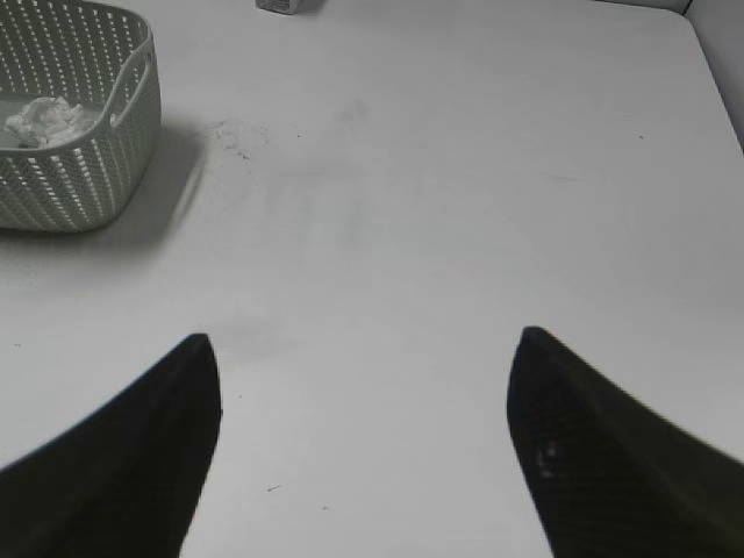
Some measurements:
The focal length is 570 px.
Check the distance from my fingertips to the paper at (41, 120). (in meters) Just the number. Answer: 0.399
